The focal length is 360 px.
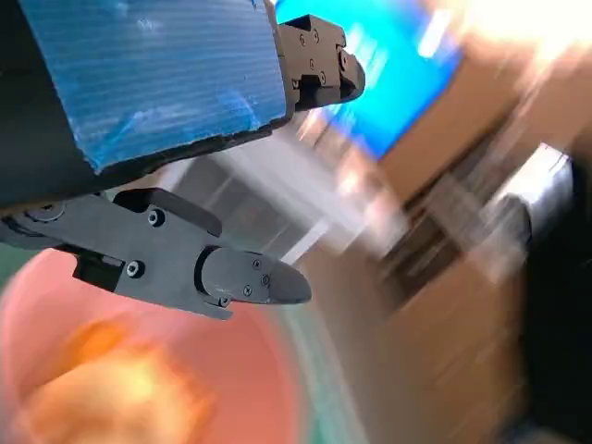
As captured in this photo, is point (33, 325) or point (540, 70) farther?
point (540, 70)

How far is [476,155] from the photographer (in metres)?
2.983

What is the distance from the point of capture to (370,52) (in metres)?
1.054

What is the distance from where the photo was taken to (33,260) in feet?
0.606

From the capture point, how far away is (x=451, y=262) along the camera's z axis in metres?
2.800

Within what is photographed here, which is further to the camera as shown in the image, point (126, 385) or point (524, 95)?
point (524, 95)

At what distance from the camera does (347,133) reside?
3.823ft

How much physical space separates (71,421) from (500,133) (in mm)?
3337

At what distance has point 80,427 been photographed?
7.70 inches

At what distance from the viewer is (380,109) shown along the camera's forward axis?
113.6cm

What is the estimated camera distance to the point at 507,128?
2.869 meters

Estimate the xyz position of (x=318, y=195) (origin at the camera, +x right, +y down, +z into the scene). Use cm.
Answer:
(7.2, -8.7, 109.8)

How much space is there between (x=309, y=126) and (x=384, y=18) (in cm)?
36.8

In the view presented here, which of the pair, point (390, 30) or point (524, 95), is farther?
point (524, 95)

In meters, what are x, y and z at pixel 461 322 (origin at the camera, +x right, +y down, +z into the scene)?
(1.134, 0.669, 2.460)

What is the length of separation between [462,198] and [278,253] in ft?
7.597

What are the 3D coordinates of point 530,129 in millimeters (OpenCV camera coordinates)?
(1849, -740, 2818)

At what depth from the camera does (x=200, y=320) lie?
0.312 metres

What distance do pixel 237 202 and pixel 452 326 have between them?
6.429 feet

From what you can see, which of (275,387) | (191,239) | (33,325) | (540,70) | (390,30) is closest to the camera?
(191,239)

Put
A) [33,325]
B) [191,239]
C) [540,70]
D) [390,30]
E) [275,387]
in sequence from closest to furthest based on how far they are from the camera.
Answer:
[191,239], [33,325], [275,387], [390,30], [540,70]

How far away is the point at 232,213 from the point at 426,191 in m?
2.386

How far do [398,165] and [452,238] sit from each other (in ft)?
2.530
